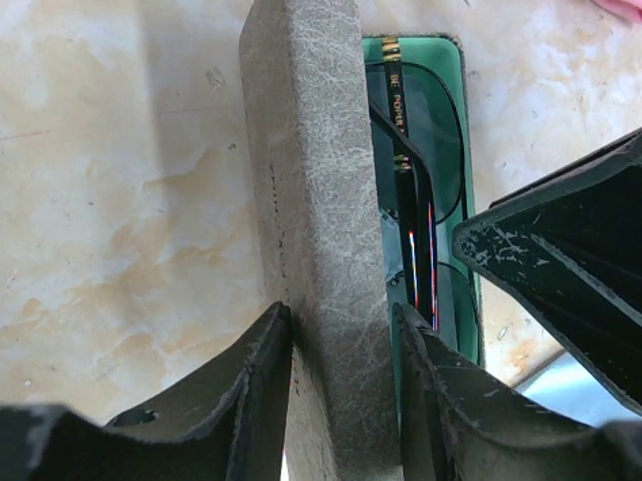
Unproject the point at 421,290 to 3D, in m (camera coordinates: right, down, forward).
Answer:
(0.034, 0.017, 0.178)

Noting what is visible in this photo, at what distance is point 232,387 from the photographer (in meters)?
0.09

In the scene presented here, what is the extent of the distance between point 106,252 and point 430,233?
4.44 inches

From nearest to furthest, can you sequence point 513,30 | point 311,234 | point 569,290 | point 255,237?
point 311,234
point 569,290
point 255,237
point 513,30

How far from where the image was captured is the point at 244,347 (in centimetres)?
10.9

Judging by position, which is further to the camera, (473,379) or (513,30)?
(513,30)

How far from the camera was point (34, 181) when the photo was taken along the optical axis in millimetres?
182

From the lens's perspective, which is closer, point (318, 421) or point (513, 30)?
point (318, 421)

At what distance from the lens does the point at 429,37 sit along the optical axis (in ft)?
0.63

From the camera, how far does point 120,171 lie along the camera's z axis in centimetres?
18.8

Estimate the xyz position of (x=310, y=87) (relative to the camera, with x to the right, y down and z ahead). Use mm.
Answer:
(-2, -33, 115)

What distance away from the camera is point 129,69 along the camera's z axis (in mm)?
187

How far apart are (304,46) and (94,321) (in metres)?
0.13

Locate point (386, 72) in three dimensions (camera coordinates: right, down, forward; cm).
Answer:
(2.2, -5.6, 17.9)

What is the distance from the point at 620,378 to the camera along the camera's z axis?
12.7 cm

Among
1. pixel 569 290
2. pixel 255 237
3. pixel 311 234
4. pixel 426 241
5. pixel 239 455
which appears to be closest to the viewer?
pixel 239 455

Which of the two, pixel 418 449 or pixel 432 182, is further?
pixel 432 182

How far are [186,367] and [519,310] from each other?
0.455 feet

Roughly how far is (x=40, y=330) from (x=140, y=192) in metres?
0.06

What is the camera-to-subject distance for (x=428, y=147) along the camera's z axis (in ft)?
0.60

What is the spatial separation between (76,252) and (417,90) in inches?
5.11

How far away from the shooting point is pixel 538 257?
144mm

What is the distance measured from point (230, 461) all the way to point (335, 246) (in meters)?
0.06
